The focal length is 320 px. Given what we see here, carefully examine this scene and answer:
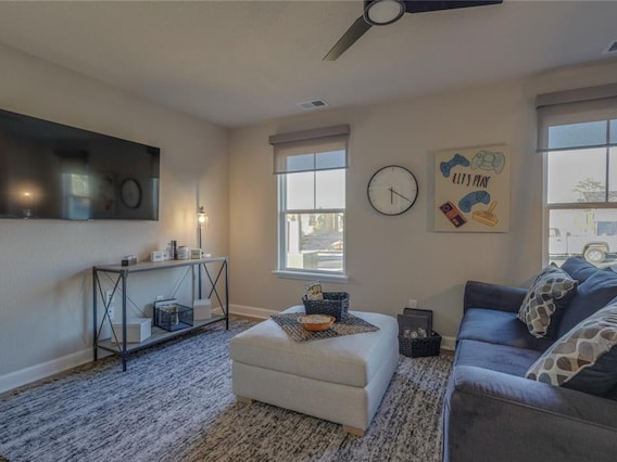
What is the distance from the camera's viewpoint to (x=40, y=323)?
261cm

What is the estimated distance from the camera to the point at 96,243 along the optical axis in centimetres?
297

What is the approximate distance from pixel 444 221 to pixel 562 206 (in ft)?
3.17

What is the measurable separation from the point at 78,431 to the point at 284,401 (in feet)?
3.98

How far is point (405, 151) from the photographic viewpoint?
11.1ft

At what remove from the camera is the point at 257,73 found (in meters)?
2.84

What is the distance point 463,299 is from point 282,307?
6.87 feet

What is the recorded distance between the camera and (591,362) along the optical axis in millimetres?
1121

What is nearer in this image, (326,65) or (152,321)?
(326,65)

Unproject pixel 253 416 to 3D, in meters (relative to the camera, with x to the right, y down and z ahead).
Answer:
(-0.35, 1.18, 2.04)

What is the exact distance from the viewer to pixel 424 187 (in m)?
3.32

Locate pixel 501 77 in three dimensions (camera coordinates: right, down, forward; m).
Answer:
(1.74, -1.39, 2.90)

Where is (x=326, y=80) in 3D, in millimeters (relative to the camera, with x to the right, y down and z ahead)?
(168, -1394, 2993)

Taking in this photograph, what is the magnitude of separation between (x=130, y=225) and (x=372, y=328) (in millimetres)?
2545

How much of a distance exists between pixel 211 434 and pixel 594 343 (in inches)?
75.3

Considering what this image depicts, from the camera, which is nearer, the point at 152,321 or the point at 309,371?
the point at 309,371

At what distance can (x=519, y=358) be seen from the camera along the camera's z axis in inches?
69.4

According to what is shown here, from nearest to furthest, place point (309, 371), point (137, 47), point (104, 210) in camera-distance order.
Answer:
point (309, 371) → point (137, 47) → point (104, 210)

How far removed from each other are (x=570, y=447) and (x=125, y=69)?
11.8 ft

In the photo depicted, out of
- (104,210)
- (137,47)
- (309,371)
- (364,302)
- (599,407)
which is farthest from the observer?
(364,302)

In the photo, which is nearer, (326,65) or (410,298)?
(326,65)

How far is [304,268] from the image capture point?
13.3 feet

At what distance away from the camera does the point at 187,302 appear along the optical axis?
3912mm
